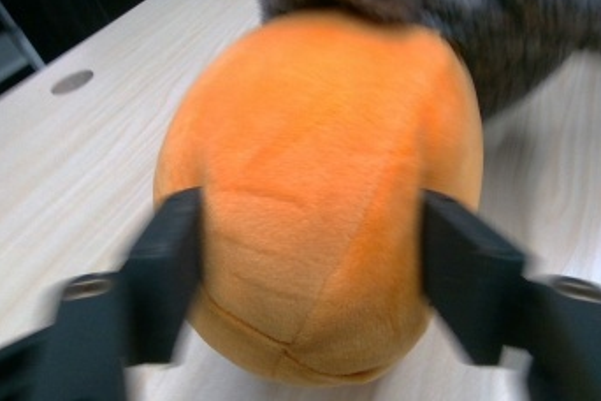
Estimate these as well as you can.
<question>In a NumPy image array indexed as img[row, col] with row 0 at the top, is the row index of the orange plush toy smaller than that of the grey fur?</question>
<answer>No.</answer>
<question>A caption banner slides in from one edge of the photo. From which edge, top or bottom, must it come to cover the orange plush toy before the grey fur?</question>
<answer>Bottom.</answer>
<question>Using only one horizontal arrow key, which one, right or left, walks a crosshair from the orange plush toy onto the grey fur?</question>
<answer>Right.</answer>
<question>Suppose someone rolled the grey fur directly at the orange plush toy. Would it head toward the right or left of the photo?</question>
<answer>Left.</answer>
